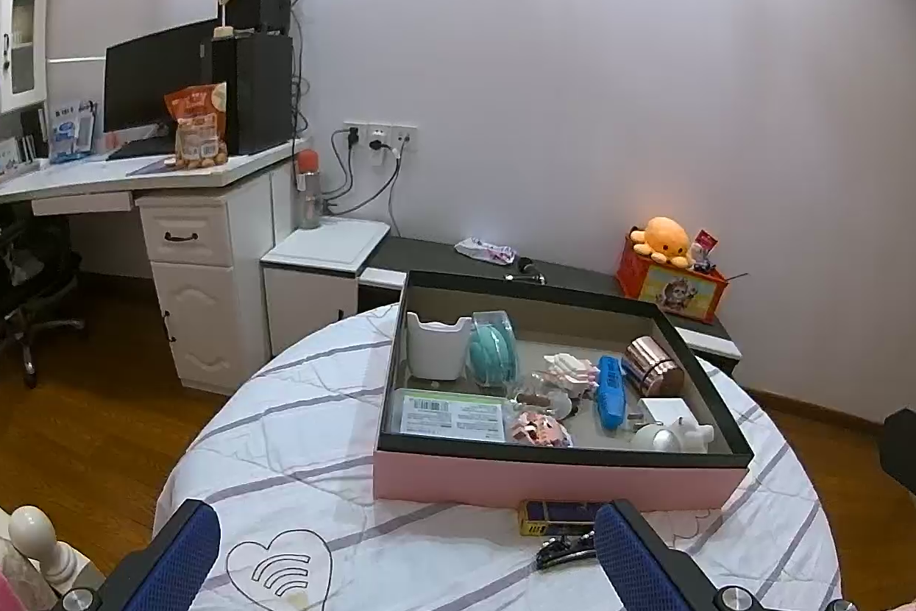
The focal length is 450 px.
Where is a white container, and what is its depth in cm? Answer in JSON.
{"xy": [435, 350], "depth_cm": 36.9}
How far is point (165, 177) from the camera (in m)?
0.972
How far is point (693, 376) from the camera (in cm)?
35.6
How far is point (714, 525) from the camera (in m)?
0.273
